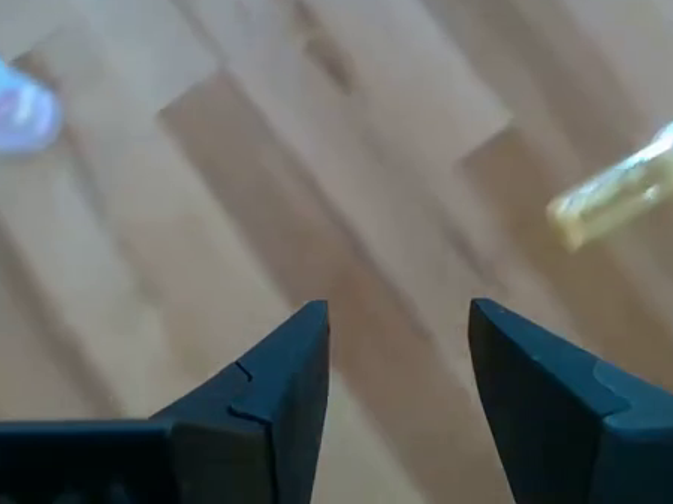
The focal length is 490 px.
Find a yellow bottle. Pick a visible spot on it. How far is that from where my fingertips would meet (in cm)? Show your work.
Where the fingertips would meet: pixel (407, 317), depth ≈ 10.9 cm
Yellow bottle: pixel (631, 186), depth ≈ 21.6 cm
Forward = object depth − fingertip depth = 21.6 − 10.9 = 10.7 cm
Right of the fingertips ≈ 11.1 cm
Down from the fingertips ≈ -4.0 cm
Straight-line distance = √(forward² + right² + down²) = √(10.7² + 11.1² + (-4.0)²) = 15.9 cm
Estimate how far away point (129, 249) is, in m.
0.223
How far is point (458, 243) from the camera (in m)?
0.218
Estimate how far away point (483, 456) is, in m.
0.211
